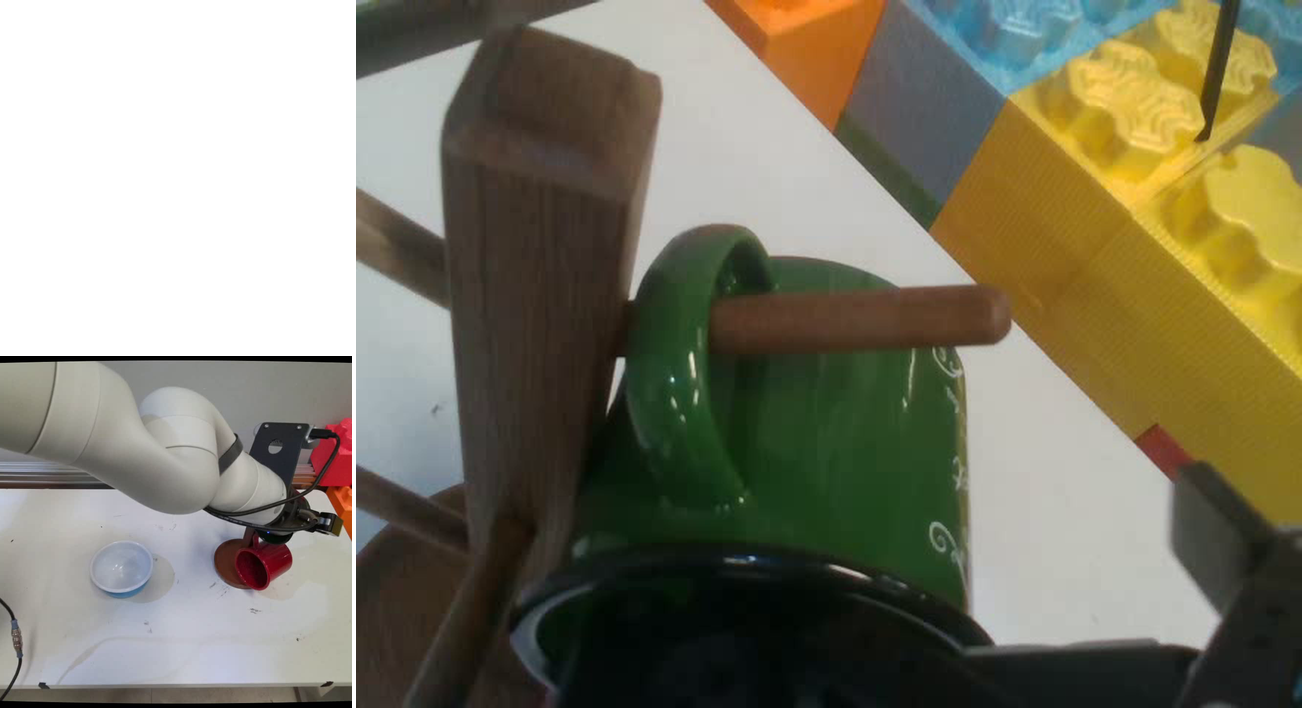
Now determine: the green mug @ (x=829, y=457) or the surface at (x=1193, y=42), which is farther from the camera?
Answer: The surface at (x=1193, y=42)
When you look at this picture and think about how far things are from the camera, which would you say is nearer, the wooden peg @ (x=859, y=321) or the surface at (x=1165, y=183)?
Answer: The wooden peg @ (x=859, y=321)
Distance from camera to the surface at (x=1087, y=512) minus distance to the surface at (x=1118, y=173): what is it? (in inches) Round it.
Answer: About -14in
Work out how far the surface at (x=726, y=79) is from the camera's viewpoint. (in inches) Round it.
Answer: About 22in
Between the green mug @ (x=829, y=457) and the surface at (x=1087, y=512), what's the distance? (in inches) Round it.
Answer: About 14in
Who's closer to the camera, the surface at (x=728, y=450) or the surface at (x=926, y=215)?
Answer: The surface at (x=728, y=450)
